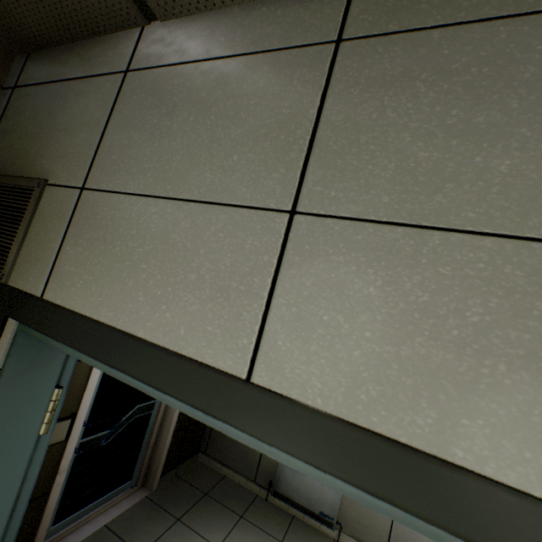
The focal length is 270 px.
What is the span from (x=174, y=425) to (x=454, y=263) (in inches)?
143

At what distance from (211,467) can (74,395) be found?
2570mm

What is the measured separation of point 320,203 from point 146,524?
3.60 metres

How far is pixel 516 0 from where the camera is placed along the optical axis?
58cm

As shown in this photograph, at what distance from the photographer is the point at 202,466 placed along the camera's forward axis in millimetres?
3771

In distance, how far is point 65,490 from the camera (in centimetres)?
232

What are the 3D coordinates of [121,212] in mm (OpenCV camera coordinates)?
(-483, -188, 876)

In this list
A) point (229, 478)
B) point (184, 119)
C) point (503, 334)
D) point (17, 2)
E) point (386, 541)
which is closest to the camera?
point (503, 334)

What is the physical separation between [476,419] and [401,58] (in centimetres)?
78

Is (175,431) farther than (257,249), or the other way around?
(175,431)

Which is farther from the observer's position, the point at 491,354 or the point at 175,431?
the point at 175,431

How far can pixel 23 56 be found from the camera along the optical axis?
1405 millimetres

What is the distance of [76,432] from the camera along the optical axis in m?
2.12

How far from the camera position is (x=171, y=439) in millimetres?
3240

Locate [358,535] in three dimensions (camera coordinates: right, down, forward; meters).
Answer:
(0.99, 2.99, 3.07)

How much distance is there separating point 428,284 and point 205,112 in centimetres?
79

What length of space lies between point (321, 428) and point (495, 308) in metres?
0.38

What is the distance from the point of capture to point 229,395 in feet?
1.97

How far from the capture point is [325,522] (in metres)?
3.09

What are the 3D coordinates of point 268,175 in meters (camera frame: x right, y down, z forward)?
(-0.01, -0.25, 0.71)

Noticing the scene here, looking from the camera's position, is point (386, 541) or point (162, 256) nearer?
point (162, 256)

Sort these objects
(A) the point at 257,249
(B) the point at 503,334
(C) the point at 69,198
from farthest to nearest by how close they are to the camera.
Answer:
(C) the point at 69,198, (A) the point at 257,249, (B) the point at 503,334

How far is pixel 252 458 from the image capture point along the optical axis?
3.65 metres
